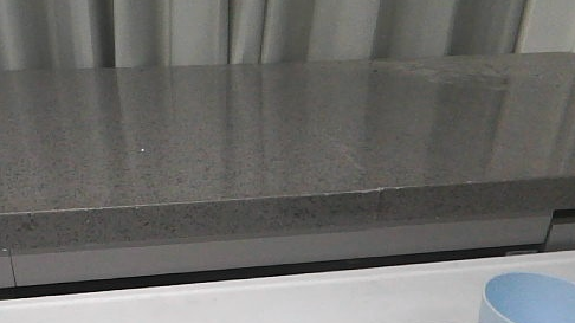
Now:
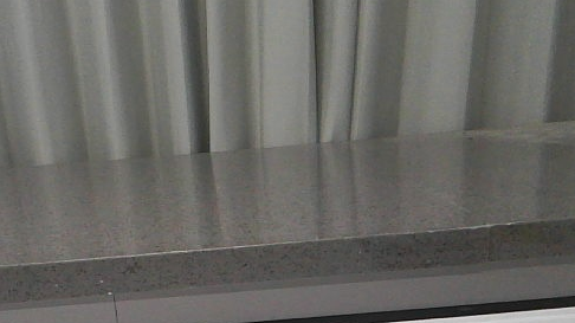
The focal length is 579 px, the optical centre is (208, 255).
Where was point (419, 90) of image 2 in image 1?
[331, 12]
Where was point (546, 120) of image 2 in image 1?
[445, 52]
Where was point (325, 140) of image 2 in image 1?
[236, 61]
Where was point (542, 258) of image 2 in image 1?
[424, 219]
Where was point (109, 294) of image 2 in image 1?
[3, 250]
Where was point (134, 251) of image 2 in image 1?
[30, 206]
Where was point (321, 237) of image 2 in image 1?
[223, 196]
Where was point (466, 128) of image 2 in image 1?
[372, 56]
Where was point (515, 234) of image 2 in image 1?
[402, 198]
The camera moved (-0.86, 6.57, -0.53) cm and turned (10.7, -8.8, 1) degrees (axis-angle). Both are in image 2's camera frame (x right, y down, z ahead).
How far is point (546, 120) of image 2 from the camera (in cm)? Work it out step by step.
Match in image 1: (445, 52)
Lens distortion: small
With the camera's turn undone = (445, 52) rotated by (-10.7, 8.8, -1) degrees = (539, 152)
Parallax in y = 152 - 120 = 32 px
Pixels from centre = 152 - 255 = -103 px
Depth = (focal length * move down - pixels from centre * move ahead) / parallax = (579 * 6.57 - (-103) * (-0.53)) / 32 = (3804.03 - 54.59) / 32 = 3749.44 / 32 = 117.2 cm
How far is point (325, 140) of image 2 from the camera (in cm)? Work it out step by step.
Match in image 1: (236, 61)
Lens distortion: small
With the camera's turn undone = (236, 61) rotated by (-10.7, 8.8, -1) degrees = (321, 172)
Parallax in y = 172 - 140 = 32 px
Pixels from centre = 172 - 255 = -83 px
Depth = (focal length * move down - pixels from centre * move ahead) / parallax = (579 * 6.57 - (-83) * (-0.53)) / 32 = (3804.03 - 43.99) / 32 = 3760.04 / 32 = 117.5 cm
